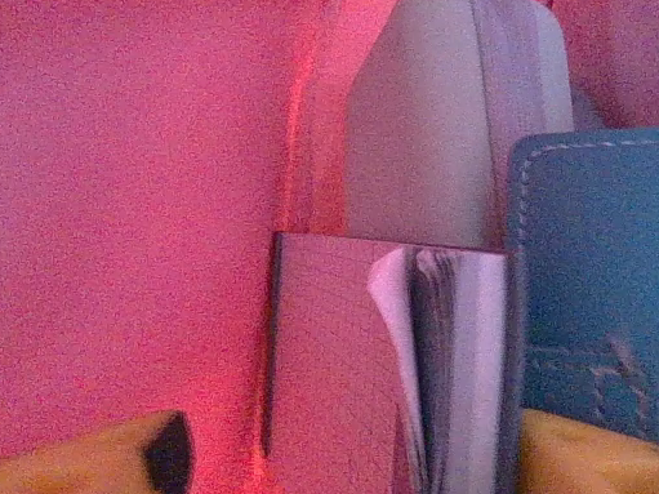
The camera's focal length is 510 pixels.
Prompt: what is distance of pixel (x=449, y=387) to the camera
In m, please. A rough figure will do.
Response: 0.07

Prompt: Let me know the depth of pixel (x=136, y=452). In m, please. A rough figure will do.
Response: 0.07

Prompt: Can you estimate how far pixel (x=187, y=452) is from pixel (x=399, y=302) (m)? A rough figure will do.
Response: 0.05

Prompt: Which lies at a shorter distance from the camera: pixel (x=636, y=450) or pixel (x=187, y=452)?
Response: pixel (x=636, y=450)

